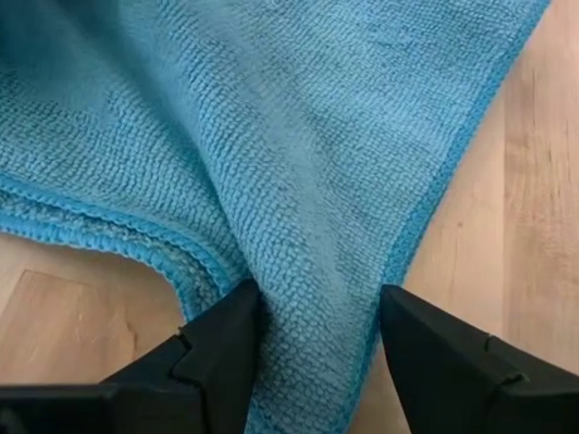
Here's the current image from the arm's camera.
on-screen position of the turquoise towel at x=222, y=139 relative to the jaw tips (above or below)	above
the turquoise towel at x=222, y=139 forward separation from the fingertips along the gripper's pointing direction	9 millimeters
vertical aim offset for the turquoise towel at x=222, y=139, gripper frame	42 millimeters up
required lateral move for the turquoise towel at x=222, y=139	left
